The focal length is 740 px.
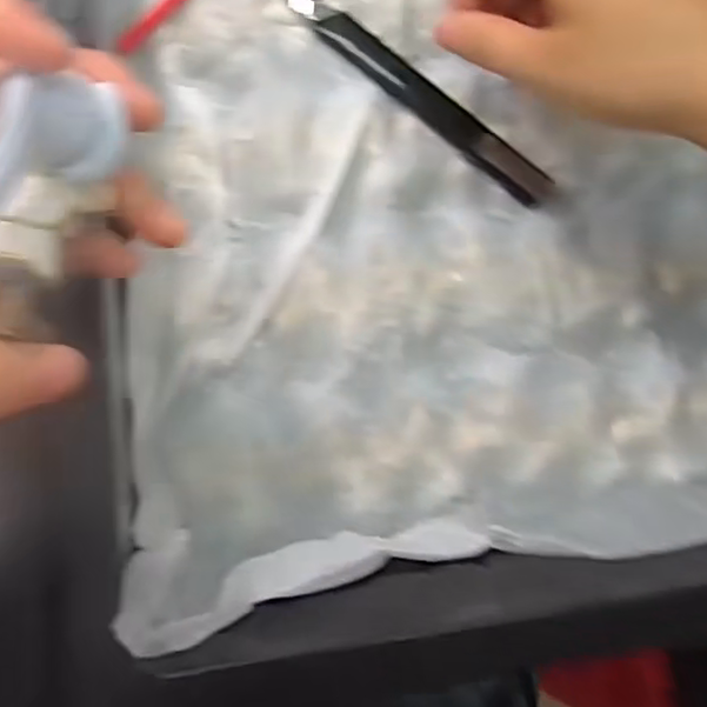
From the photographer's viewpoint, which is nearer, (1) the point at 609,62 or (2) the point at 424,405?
(1) the point at 609,62

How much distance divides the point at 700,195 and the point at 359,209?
0.487 feet

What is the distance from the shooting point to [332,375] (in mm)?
297

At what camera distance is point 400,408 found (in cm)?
30.3

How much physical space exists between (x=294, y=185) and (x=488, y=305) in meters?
0.094

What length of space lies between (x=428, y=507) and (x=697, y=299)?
15.0 cm

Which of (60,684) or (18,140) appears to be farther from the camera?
(60,684)

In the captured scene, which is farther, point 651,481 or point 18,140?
point 651,481

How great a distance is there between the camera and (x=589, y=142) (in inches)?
12.86

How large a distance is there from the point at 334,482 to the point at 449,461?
0.047m

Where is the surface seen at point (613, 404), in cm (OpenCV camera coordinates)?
(10.3, 1.6, 32.7)

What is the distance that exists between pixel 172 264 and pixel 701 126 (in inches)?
7.26

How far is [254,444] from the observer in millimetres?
291

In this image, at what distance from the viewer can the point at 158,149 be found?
0.276m

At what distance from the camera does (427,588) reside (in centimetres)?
29.4

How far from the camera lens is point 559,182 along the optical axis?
0.324 m

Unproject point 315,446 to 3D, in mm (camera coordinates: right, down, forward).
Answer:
(-17, 33, 299)

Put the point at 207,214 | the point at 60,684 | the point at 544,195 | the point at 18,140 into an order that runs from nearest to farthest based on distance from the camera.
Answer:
1. the point at 18,140
2. the point at 60,684
3. the point at 207,214
4. the point at 544,195

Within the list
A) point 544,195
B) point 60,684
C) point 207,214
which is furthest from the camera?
point 544,195

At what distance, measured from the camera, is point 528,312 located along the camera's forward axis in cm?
31.4

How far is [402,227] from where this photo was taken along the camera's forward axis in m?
0.307

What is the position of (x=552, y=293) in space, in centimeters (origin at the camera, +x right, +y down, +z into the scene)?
(8.0, -2.8, 31.9)

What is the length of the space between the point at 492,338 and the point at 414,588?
3.90 inches
